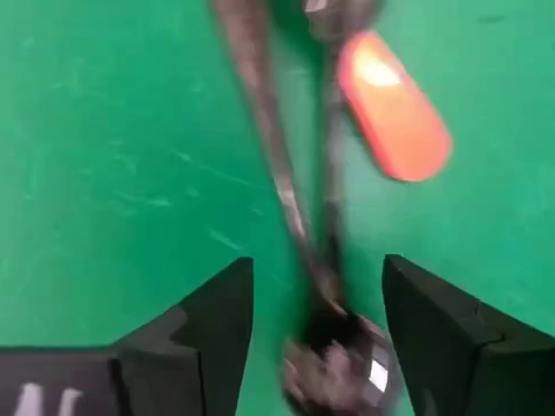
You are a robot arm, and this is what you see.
Q1. how far in front of the tool tip is the dark spoon at <274, 173>, along the approach
[cm] Round it. Return JSON.
A1. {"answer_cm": 2}

Q2. Do we move right or left to line up with the dark spoon at <274, 173>? Return JSON.
A2. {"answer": "left"}

Q3. Can you tell me the distance from the gripper's fingers to the orange handle at <396, 106> (cm)? Round it. Return JSON.
A3. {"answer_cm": 6}

